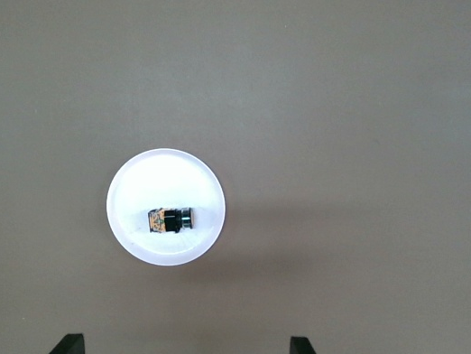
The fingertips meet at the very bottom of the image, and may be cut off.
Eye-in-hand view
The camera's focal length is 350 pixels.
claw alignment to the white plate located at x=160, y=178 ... left by 2.7 inches / up by 3.0 inches
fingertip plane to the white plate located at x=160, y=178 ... 15.9 inches
